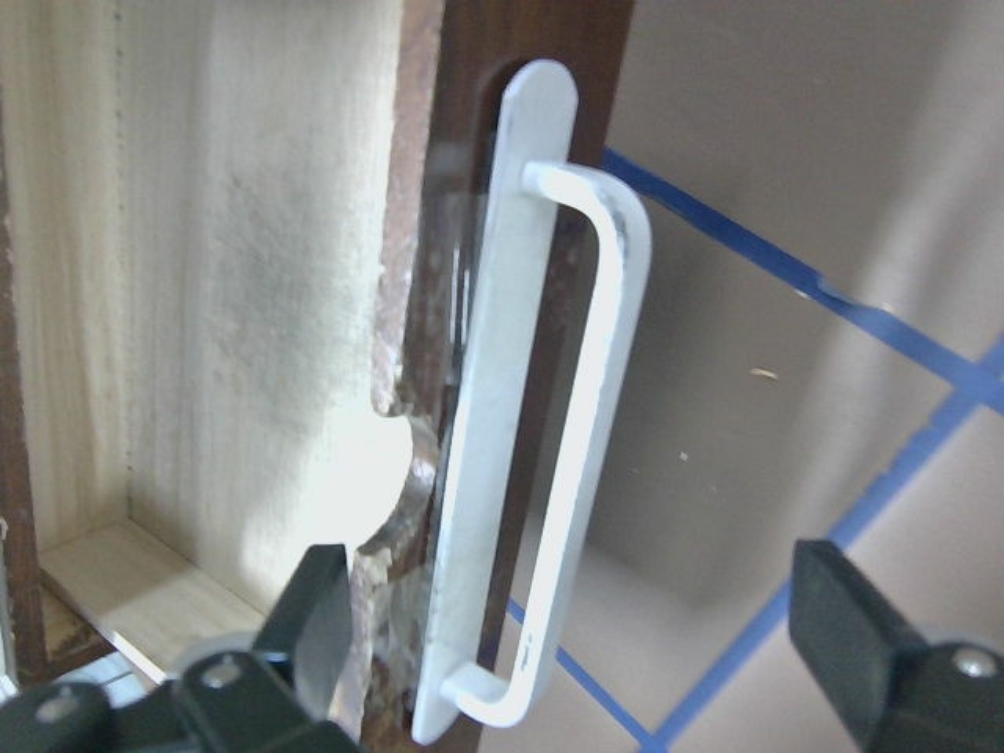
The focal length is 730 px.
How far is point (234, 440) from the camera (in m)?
0.321
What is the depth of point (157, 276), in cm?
33.8
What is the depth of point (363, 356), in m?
0.257
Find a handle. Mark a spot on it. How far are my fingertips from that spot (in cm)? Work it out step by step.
Where the fingertips would meet: pixel (566, 551), depth ≈ 15.9 cm
Handle: pixel (531, 176), depth ≈ 16.2 cm
Ahead = object depth - fingertip depth = 16.2 - 15.9 = 0.3 cm
Right of the fingertips ≈ -0.8 cm
Down from the fingertips ≈ -8.2 cm
Straight-line distance = √(ahead² + right² + down²) = √(0.3² + (-0.8)² + (-8.2)²) = 8.2 cm
